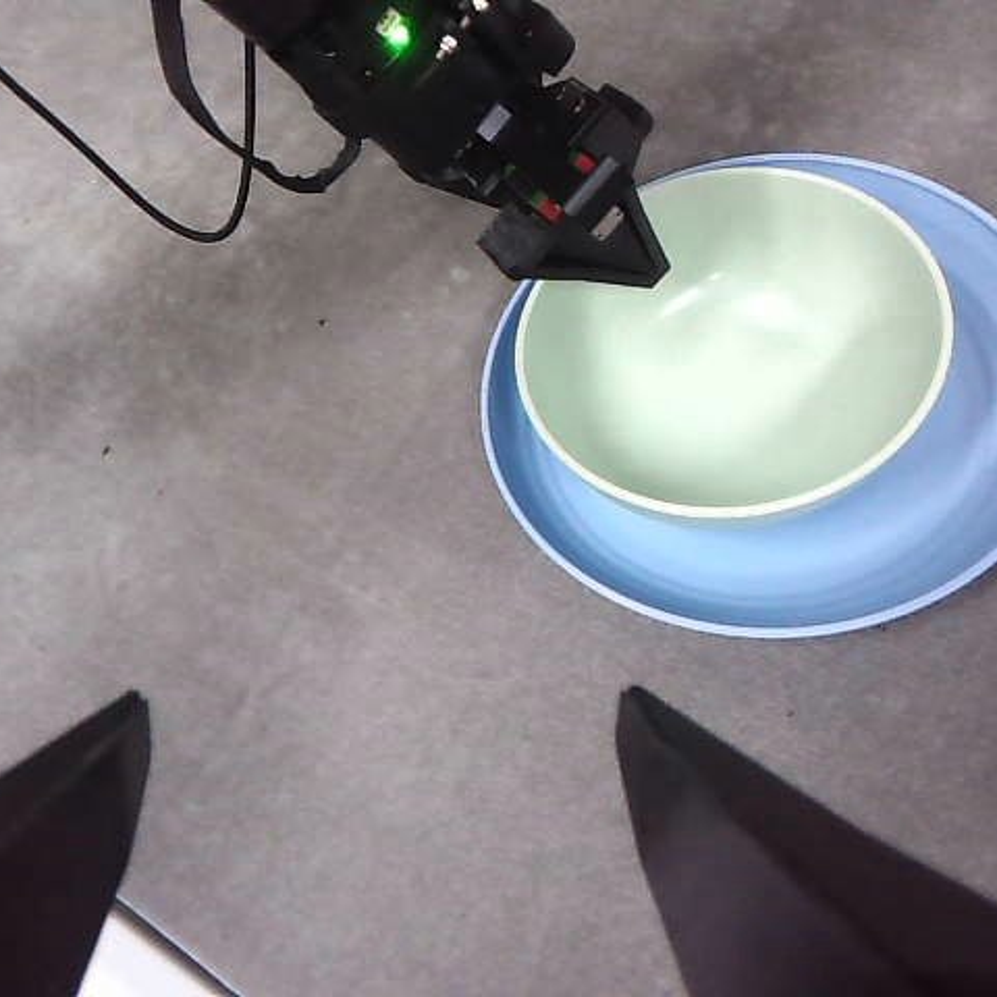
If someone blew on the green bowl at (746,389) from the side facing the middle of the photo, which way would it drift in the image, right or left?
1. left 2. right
2
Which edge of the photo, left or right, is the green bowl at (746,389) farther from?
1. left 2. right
1
